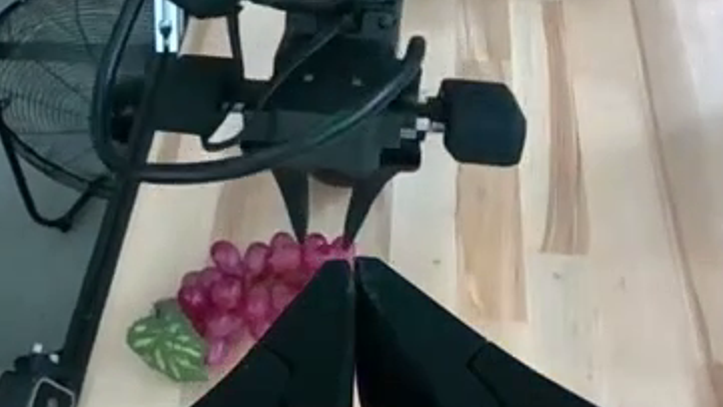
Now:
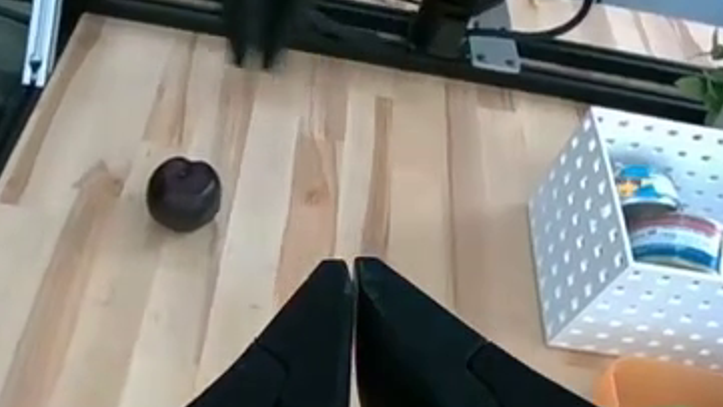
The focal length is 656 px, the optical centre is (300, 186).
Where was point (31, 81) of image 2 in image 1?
[164, 48]
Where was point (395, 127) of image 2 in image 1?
[570, 33]
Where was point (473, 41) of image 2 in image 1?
out of view
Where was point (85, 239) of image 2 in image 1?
[243, 208]
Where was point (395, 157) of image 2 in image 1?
[576, 68]
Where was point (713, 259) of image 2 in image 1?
out of view
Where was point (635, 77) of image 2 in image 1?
out of view
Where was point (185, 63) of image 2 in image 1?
hidden
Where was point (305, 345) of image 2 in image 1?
on the gripper
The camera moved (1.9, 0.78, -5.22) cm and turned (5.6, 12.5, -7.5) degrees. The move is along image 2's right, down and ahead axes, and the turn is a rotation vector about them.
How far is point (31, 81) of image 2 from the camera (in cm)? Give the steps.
In image 1: (164, 48)
Lens distortion: small
Without the rotation = (164, 48) rotated by (-5.6, -12.5, 7.5) degrees = (26, 80)
Parallax in x = 26 - 31 = -5 px, too small to triangulate
Depth by eye: about 58.7 cm
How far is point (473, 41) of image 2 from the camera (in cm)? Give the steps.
In image 1: out of view, so can't triangulate
Depth by eye: about 67.6 cm
